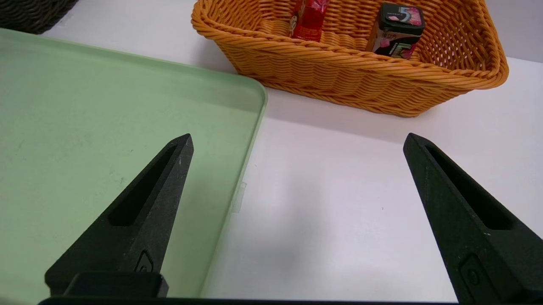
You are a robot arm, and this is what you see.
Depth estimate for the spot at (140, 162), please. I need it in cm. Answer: 26.5
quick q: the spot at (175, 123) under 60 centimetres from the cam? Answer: yes
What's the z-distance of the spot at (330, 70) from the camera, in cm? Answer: 27.0
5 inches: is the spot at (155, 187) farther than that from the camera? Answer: no
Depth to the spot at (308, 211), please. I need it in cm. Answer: 25.2
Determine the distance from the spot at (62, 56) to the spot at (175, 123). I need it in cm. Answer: 18.6
